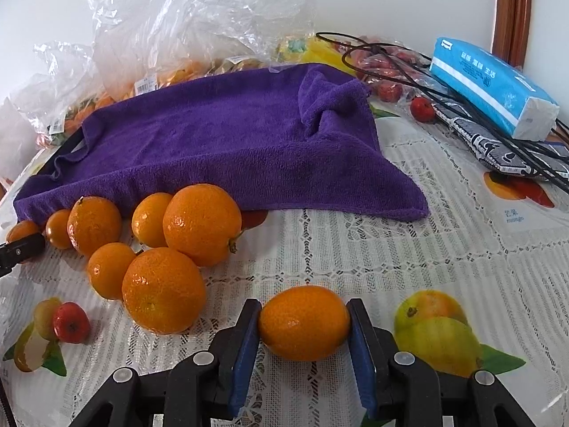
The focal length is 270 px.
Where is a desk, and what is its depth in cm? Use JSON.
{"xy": [432, 246], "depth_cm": 14.7}
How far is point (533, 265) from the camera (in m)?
0.129
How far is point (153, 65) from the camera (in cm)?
30.4
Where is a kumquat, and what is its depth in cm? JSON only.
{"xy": [304, 323], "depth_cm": 9.3}
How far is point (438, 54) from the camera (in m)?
0.257
